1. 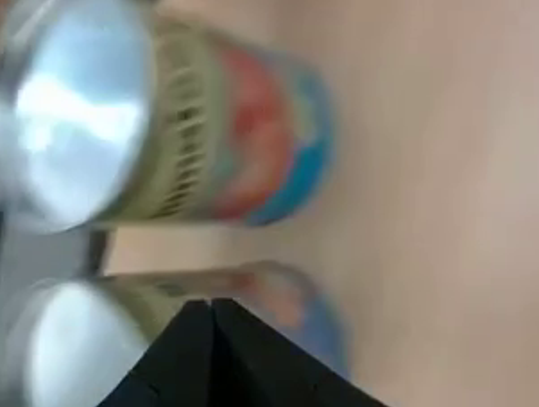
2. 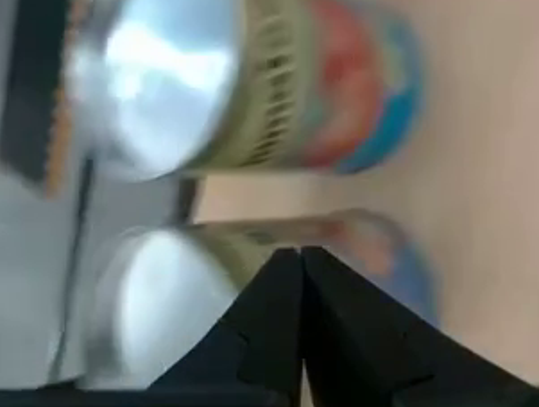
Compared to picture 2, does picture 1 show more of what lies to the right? yes
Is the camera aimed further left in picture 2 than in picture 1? yes
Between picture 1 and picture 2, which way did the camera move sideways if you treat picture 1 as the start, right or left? left
